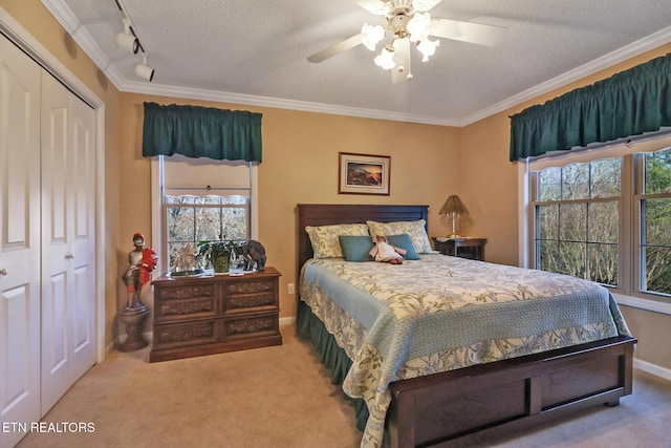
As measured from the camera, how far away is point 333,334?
231cm

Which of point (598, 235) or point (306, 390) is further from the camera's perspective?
point (598, 235)

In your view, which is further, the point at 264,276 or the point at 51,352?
the point at 264,276

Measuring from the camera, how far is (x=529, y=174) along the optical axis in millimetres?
3363

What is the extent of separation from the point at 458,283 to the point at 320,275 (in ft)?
4.08

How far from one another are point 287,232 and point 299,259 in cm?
34

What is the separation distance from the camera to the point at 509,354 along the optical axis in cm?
167

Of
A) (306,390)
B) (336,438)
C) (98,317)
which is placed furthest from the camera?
(98,317)

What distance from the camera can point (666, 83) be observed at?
2188 millimetres

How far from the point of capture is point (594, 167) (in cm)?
282

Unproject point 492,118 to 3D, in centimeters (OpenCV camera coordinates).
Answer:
(192, -130, 377)

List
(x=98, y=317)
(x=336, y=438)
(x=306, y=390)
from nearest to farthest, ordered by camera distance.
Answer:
1. (x=336, y=438)
2. (x=306, y=390)
3. (x=98, y=317)

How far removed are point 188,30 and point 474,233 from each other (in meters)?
3.75

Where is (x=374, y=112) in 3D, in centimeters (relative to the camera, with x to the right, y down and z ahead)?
(49, -138, 382)

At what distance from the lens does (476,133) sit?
4035 mm

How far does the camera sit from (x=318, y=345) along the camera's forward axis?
2.75 meters

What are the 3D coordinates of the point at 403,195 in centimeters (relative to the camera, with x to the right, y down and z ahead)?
(89, -37, 404)

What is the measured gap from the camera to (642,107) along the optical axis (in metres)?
2.31

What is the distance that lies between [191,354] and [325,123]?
9.10 ft

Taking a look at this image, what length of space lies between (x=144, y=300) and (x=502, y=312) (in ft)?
10.5

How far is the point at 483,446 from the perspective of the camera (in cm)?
160

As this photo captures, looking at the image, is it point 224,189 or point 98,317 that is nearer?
point 98,317

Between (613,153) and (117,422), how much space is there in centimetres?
410
